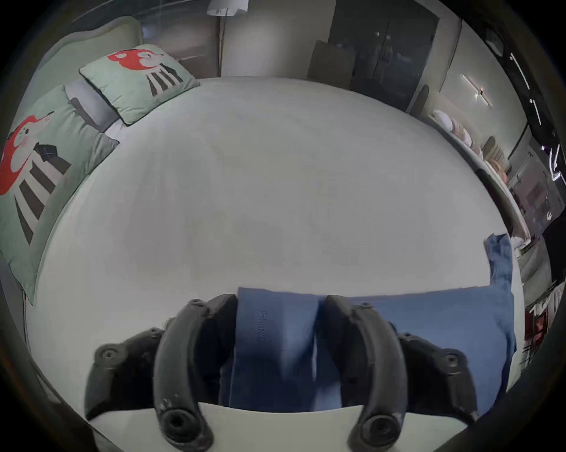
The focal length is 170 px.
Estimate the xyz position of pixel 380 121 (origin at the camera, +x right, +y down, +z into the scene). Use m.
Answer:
(0.302, -0.326, 0.402)

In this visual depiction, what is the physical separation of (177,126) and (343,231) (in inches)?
14.59

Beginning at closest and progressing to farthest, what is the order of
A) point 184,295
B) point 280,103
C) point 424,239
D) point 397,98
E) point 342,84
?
point 184,295, point 424,239, point 280,103, point 342,84, point 397,98

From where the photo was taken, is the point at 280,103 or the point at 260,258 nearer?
the point at 260,258

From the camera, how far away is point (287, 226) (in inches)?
6.25

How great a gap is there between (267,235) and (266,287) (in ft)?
0.155

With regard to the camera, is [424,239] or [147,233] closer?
[147,233]

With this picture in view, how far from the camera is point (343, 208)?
17.9cm

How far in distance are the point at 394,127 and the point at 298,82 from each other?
1.584 ft

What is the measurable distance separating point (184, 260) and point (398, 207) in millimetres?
258

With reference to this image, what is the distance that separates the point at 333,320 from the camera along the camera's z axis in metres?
0.079

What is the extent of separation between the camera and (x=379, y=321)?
0.058m

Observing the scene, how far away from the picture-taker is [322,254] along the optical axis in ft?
0.480

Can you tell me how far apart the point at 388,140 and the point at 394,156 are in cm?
8.2

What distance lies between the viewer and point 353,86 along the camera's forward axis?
5.378 ft

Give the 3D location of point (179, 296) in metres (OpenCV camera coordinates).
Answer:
(-0.085, 0.058, 0.112)

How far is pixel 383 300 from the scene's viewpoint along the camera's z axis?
0.108 m

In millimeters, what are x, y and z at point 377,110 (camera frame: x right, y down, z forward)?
(376, -463, 498)

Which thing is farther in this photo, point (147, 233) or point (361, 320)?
point (147, 233)

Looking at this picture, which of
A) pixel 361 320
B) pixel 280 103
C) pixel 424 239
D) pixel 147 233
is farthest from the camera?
pixel 280 103

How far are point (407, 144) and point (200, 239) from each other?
1.699ft

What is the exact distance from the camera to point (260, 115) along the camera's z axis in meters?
0.300

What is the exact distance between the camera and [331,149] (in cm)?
24.6
